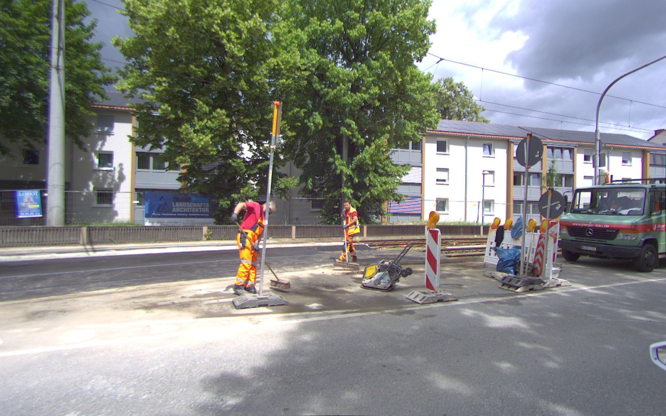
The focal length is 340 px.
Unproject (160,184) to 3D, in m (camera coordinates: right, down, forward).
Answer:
(-12.99, -1.86, 25.32)

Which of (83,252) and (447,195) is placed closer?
(83,252)

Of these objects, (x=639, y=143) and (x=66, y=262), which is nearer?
(x=66, y=262)

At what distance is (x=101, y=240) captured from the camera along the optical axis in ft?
39.0

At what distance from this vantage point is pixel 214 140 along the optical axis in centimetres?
1570

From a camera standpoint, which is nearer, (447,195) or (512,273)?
(512,273)

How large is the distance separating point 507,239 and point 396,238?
885cm

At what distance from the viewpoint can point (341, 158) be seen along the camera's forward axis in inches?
766

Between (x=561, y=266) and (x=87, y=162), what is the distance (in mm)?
29099

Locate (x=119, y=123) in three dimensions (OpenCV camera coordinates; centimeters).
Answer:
(-1593, -615, 2522)

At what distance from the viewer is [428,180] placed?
30.7 metres

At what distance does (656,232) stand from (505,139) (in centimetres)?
2485

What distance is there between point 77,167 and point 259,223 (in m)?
25.8

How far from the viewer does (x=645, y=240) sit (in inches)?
368

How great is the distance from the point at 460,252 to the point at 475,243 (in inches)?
168

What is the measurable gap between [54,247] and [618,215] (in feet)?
53.7

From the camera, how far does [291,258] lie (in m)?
9.27

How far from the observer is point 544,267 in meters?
7.44

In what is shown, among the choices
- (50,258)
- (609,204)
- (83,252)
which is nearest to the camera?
(50,258)

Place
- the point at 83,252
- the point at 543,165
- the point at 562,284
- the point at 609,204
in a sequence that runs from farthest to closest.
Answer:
the point at 543,165, the point at 609,204, the point at 83,252, the point at 562,284

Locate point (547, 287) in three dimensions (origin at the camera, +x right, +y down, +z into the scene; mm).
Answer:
(4162, 1452, 6712)

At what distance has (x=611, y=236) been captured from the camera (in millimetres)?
9236

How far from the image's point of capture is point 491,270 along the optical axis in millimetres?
7848
